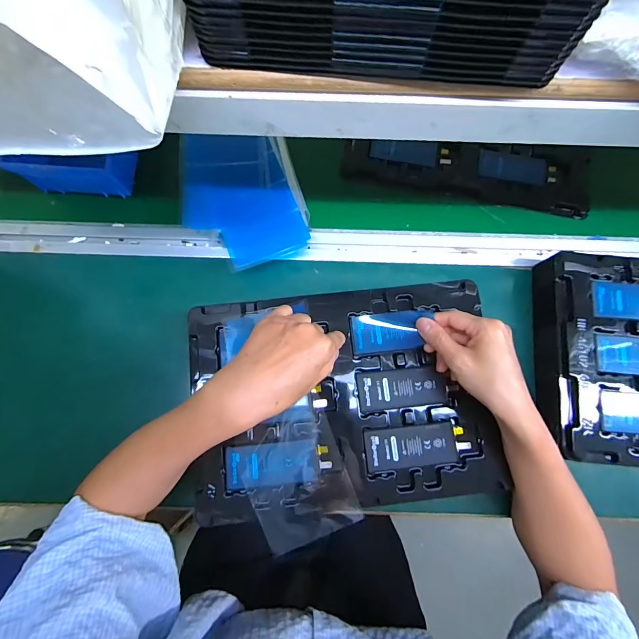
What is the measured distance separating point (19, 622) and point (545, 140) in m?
0.528

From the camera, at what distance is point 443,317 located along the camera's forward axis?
36.7 centimetres

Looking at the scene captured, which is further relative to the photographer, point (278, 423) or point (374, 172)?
point (374, 172)

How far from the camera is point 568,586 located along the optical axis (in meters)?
0.340

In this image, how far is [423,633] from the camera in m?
0.352

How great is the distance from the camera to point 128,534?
1.007 ft

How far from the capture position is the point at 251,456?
1.215 ft

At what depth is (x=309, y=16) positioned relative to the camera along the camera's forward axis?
20.8 cm

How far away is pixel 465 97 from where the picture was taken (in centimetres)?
24.8

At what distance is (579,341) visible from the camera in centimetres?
38.3

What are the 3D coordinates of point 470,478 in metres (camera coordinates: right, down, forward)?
(0.158, 0.166, 0.366)

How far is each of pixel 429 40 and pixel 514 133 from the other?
0.112 m

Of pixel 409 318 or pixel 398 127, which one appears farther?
pixel 409 318

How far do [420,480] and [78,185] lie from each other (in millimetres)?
536

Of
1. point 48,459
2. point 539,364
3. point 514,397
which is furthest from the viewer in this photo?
point 48,459

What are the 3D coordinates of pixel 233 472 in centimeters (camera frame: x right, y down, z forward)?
(-8.9, 16.0, 36.6)

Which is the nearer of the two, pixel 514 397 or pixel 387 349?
pixel 514 397

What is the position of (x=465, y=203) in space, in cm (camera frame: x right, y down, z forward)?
(19.5, -15.6, 46.9)

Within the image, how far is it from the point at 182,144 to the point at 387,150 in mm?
265

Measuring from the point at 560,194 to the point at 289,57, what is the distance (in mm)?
423

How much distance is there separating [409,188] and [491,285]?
0.169 metres

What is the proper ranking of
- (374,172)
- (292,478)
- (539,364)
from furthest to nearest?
(374,172), (539,364), (292,478)

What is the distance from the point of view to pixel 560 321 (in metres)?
0.397
